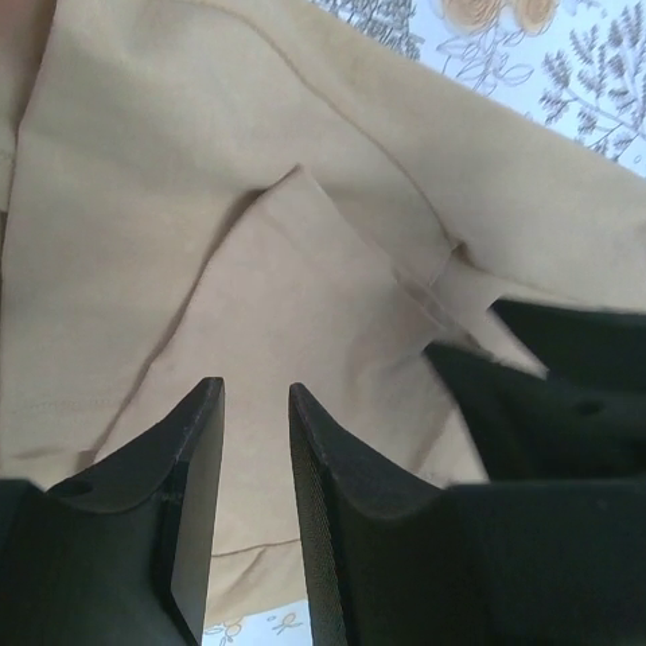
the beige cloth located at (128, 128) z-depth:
0.175 metres
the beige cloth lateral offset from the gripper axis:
left 0.042 metres
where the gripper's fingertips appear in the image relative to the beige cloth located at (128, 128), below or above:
below
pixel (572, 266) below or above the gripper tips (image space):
above
